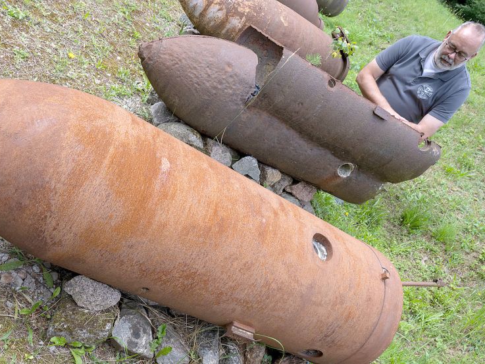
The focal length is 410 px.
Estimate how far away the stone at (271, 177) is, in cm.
353.9
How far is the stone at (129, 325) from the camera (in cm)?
233.6
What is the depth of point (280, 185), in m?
3.695
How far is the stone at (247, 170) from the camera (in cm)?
341.4
